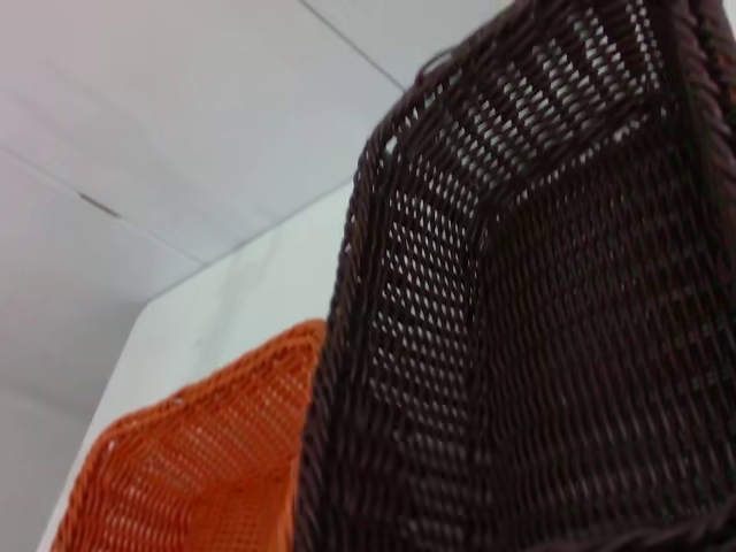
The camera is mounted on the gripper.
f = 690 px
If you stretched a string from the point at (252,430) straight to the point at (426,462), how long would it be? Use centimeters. 17.8 cm
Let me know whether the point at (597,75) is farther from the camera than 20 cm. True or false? True
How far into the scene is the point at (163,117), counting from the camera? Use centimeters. 63.0 cm
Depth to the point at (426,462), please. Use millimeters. 315 mm
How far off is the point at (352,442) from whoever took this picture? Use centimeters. 29.7 cm
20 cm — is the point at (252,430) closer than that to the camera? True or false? False
